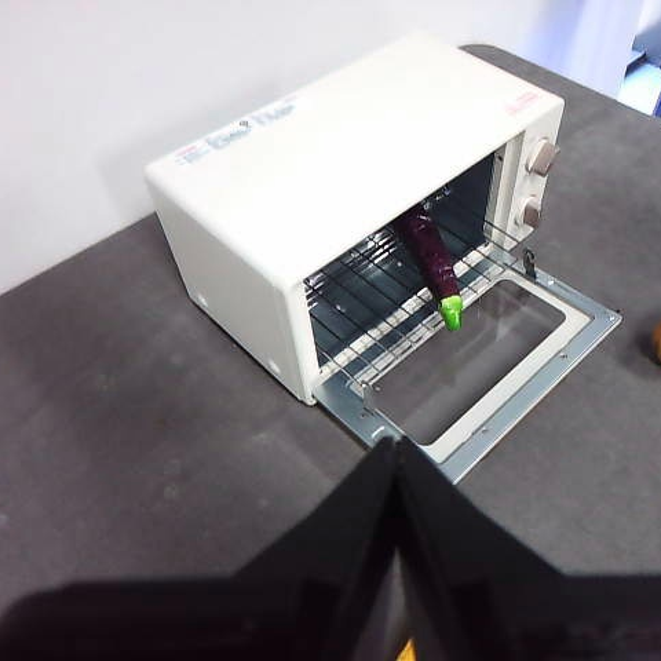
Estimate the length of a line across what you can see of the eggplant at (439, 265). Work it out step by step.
Real size ≈ 3.4 cm
Edges: (422, 275), (452, 258)
Size in the image = √((452 - 422)² + (275 - 258)²) = 34 px
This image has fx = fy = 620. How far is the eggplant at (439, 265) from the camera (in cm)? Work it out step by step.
Distance = focal length × real size / size in the image = 620 × 3.4 / 34 = 62.0 cm
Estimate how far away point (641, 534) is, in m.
0.557
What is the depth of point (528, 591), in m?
0.055
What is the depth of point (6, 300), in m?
0.737
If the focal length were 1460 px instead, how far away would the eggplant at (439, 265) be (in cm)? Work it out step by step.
Distance = focal length × real size / size in the image = 1460 × 3.4 / 34 = 146.0 cm
